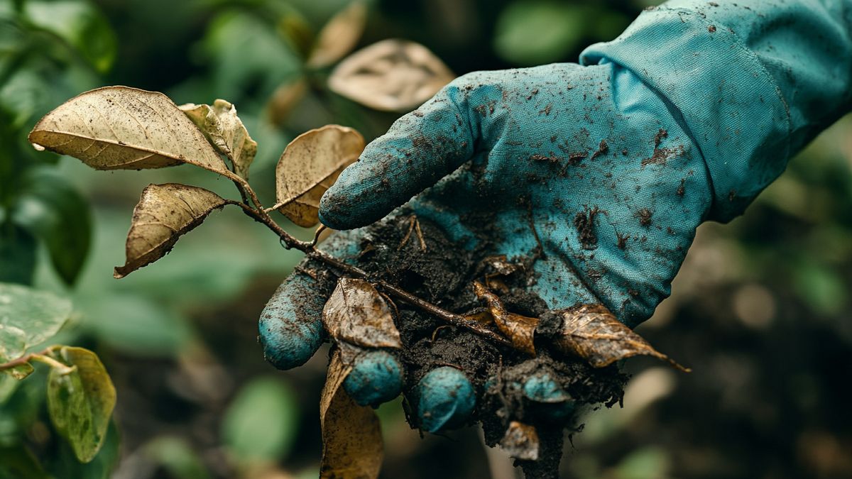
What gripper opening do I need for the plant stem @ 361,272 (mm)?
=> 3 mm
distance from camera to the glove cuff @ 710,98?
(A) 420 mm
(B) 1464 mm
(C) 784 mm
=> (A) 420 mm
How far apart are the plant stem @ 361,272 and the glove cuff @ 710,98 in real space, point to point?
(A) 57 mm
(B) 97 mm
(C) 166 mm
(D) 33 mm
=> (C) 166 mm
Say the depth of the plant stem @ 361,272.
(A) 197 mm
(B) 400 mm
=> (B) 400 mm
